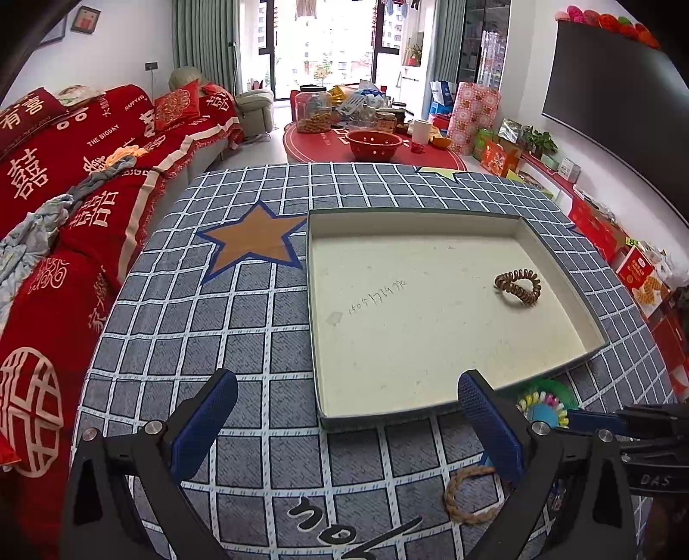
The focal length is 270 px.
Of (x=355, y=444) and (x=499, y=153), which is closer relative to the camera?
(x=355, y=444)

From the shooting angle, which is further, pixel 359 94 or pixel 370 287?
pixel 359 94

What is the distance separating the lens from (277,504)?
12.5 cm

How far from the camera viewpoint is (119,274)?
0.626 metres

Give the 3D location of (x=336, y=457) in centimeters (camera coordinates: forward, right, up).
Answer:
(15.0, -0.7, -10.5)

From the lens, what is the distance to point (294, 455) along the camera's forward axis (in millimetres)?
150

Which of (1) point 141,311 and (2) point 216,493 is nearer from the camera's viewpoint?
(2) point 216,493

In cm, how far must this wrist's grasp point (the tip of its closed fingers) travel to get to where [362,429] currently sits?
6.6

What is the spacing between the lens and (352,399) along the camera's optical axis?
17.6cm

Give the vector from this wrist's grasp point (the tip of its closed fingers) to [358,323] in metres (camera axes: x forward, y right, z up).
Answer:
(0.087, 0.009, 0.012)

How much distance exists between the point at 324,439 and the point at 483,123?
9.253 feet

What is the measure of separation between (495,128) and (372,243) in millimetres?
2753

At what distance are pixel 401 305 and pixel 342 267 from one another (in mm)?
70

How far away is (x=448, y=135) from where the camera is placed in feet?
6.918

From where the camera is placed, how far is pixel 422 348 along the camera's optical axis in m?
0.203

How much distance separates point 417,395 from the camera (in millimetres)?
178

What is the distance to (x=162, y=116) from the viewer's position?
1276 mm

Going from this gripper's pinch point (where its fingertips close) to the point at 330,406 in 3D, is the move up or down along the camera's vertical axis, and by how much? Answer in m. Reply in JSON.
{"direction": "down", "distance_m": 0.042}

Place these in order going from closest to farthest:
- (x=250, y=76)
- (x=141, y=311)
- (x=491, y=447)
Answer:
(x=491, y=447) → (x=141, y=311) → (x=250, y=76)

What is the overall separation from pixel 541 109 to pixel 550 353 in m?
2.693

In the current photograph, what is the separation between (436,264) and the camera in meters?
0.269

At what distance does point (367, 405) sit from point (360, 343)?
50 millimetres

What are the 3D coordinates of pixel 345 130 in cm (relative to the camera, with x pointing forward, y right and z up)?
(101.8, -1.1, 72.7)

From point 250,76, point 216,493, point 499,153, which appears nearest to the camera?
point 216,493

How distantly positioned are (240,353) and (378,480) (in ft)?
0.459

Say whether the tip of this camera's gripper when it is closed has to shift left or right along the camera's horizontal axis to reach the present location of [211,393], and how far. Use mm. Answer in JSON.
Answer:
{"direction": "left", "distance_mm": 51}

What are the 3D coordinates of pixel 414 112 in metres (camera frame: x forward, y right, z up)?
(3.083, 0.966, 2.619)
